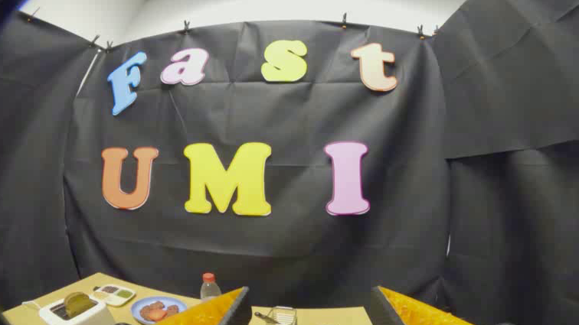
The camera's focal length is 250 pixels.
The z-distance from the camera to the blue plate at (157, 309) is 60.1 cm.
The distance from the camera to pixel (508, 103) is 51.9 cm.
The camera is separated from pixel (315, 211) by 90.2 cm.
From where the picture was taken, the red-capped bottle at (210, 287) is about 56.6 cm away.
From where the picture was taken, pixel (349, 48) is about 101.0 cm away.
